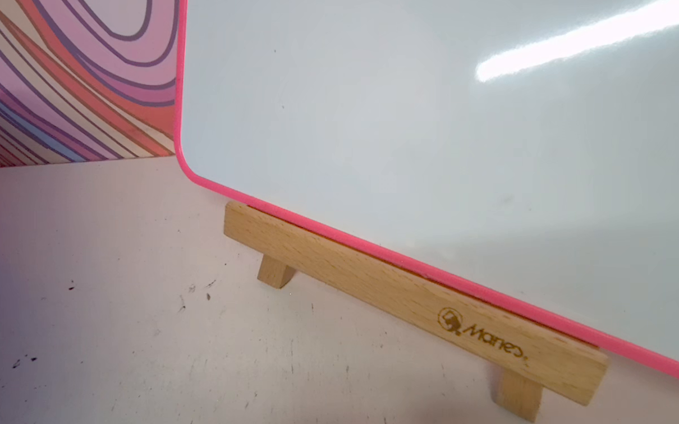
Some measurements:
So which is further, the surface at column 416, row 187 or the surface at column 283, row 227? the surface at column 283, row 227
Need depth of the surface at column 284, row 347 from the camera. 8.3 inches
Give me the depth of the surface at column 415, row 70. 6.9 inches
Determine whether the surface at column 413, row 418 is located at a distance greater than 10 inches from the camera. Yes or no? no
